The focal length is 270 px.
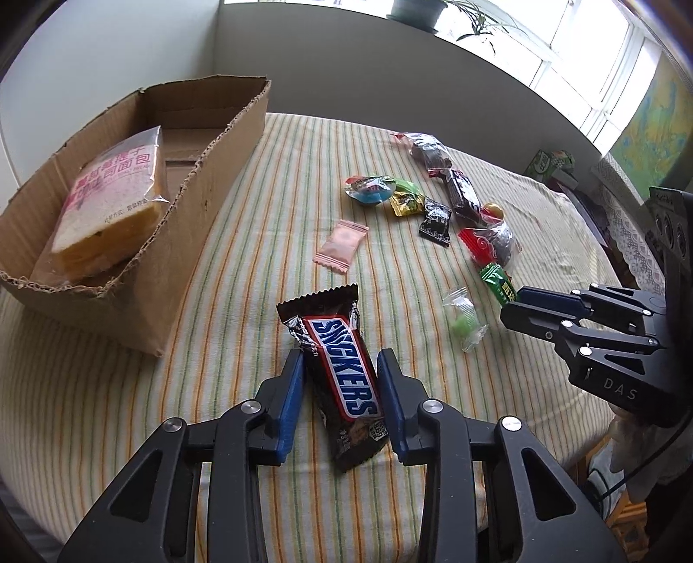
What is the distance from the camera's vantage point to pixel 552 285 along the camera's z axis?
220 millimetres

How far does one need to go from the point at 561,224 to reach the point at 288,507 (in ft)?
1.646

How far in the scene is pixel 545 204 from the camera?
339 millimetres

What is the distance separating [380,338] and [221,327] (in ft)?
0.284

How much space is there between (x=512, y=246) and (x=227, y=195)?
0.741 feet

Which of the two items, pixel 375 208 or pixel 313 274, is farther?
pixel 375 208

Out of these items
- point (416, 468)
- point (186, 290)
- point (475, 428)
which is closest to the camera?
point (475, 428)

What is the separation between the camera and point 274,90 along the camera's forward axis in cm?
55.8

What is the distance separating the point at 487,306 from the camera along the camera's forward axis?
178 mm

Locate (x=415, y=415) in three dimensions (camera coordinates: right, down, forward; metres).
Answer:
(0.023, 0.040, 0.074)

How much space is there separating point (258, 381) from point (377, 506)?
0.280ft

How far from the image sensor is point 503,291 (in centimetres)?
15.6

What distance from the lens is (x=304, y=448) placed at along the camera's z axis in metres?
0.105

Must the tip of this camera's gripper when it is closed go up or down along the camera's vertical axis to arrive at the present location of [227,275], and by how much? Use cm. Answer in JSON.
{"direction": "up", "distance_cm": 4.2}

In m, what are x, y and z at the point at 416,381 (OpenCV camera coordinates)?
(0.028, 0.035, 0.092)

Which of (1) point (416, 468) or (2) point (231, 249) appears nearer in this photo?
(1) point (416, 468)

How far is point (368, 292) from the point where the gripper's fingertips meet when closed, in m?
0.047

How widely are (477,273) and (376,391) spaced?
0.143m

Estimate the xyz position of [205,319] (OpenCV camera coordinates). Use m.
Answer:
(-0.072, 0.017, 0.128)

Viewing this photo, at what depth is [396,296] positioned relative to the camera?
16.4 centimetres

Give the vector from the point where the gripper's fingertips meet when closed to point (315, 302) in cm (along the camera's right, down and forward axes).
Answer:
(-1.2, -2.8, 0.0)

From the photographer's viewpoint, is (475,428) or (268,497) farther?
(268,497)

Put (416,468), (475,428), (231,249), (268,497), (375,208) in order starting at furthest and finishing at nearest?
(375,208) > (231,249) > (416,468) > (268,497) > (475,428)

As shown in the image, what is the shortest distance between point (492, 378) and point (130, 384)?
21.0cm

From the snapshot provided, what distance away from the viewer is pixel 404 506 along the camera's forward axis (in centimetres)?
9.5

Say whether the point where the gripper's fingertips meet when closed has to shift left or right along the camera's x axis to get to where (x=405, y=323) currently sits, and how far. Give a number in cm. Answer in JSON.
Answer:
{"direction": "right", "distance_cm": 3.8}

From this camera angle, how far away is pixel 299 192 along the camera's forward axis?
200mm
